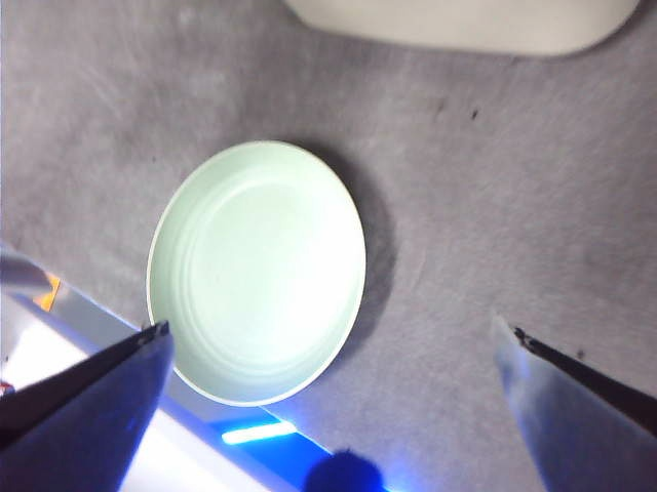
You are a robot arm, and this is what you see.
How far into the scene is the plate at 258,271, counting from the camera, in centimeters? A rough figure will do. 36
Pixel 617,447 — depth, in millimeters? 82
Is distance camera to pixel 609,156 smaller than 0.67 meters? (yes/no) Yes.
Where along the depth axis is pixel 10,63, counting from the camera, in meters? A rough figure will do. 0.59
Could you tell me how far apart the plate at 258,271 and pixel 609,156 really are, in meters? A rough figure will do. 0.25
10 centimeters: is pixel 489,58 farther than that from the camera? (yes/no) Yes.
